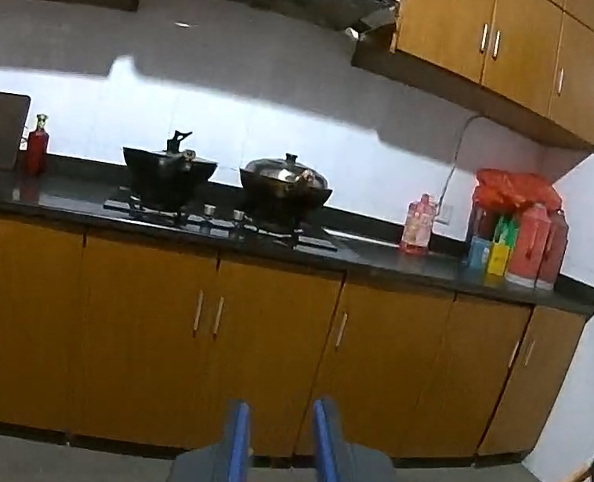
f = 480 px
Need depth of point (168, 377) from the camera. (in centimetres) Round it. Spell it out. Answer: one hundred thirty-five centimetres
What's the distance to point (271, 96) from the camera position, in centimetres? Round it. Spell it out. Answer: one hundred eighty-five centimetres
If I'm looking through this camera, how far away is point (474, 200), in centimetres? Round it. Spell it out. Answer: two hundred eleven centimetres
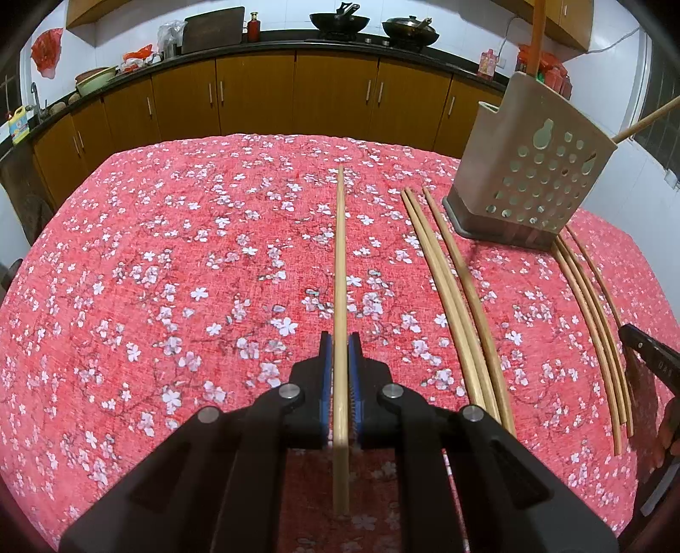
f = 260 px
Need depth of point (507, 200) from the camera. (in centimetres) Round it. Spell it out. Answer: seventeen centimetres
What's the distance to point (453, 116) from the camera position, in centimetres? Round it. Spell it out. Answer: one hundred nine centimetres
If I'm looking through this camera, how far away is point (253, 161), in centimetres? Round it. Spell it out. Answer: twenty-four centimetres
